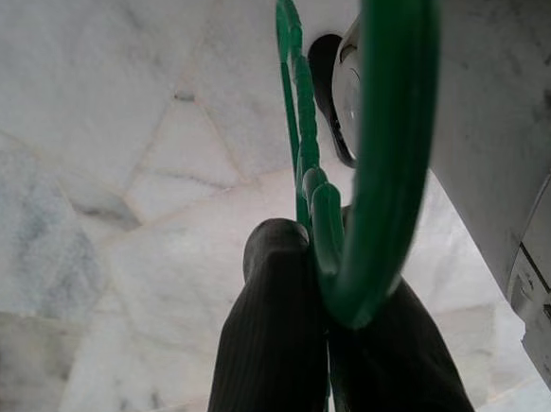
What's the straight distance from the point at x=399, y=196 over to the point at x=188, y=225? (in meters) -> 0.624
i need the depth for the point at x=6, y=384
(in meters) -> 0.824
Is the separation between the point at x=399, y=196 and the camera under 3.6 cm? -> nope
